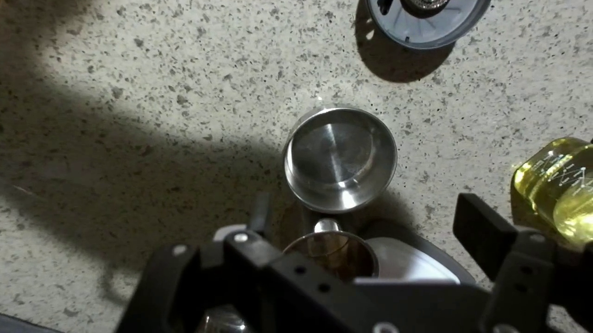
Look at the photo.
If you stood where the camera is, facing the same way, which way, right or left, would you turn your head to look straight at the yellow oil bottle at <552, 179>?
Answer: right
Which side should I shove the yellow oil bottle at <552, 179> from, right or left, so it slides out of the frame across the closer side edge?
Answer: left
